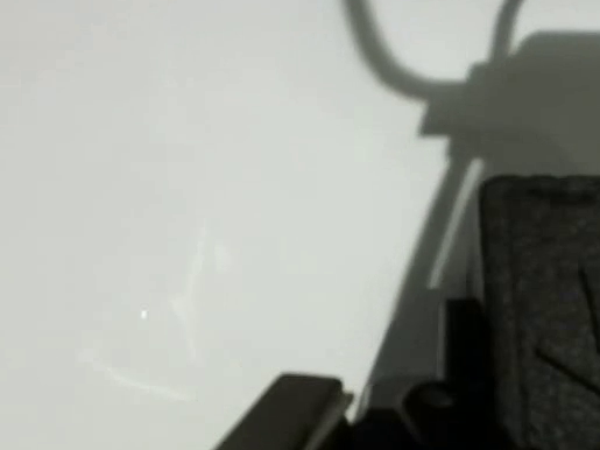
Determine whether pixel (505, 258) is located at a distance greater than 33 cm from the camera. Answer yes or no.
No
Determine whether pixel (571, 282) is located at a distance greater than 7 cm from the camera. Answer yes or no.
Yes
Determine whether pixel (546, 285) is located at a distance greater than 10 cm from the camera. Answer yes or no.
Yes
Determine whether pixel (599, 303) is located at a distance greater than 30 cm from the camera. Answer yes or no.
No
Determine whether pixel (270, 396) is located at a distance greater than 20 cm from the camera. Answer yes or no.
No
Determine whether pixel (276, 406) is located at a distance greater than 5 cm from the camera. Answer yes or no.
Yes
